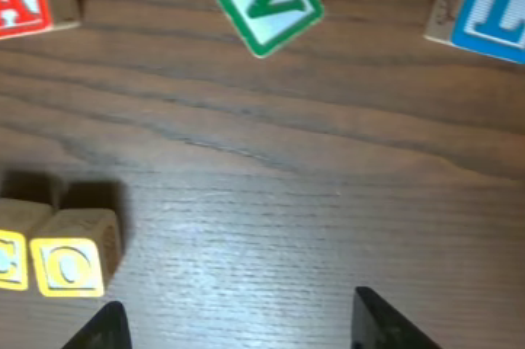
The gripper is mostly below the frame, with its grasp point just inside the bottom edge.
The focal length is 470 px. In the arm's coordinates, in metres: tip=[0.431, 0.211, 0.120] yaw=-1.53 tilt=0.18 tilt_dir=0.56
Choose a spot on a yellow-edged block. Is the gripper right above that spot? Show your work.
Yellow-edged block: at (77, 242)
Going straight down, the gripper lands at: (252, 163)
Offset right in the image ≈ -0.073 m
Offset up in the image ≈ -0.030 m
Image right, in the arm's axes = (cos(yaw), sin(yaw)) = (cos(-1.53), sin(-1.53)) = (0.041, -0.999)
Image up, in the arm's axes = (-sin(yaw), cos(yaw)) = (0.999, 0.041)
Move = offset right × image right + offset up × image up = -0.073 × (0.041, -0.999) + (-0.030) × (0.999, 0.041) = (-0.033, 0.072) m
New position = tip + move = (0.431, 0.211) + (-0.033, 0.072) = (0.398, 0.283) m
Length of the move = √((-0.033)² + 0.072²) = 0.079 m
Lined up (within 0.02 m)? 0.079 ≥ 0.02, so no
